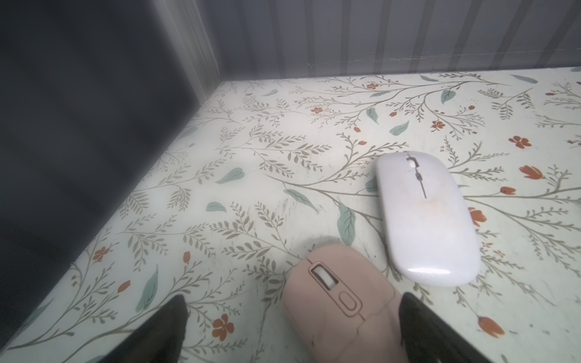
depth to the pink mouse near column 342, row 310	110 mm
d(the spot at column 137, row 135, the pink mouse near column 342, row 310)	356 mm
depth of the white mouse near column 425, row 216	148 mm
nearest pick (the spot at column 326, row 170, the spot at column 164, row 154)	the spot at column 326, row 170
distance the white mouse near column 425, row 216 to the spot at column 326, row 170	97 mm
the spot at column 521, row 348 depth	116 mm
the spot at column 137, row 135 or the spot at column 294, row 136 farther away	the spot at column 137, row 135
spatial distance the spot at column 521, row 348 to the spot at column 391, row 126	198 mm
